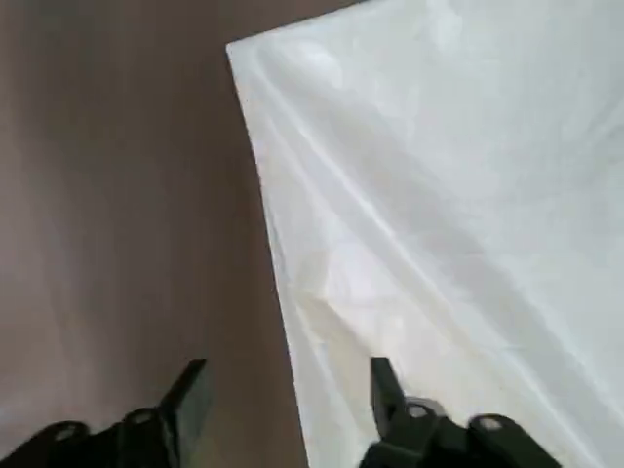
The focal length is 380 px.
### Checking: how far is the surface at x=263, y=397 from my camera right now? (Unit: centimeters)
The surface at x=263, y=397 sits about 46.2 cm away.

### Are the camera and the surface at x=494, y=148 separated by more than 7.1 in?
Yes

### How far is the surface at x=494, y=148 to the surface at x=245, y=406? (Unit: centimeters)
Around 39.2 cm, point to point.

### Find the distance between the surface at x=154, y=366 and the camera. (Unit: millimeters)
It's 436 mm away.

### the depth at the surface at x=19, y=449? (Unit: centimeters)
Looks like 9.2 cm.

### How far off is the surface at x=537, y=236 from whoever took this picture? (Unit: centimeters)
Roughly 29.1 cm.

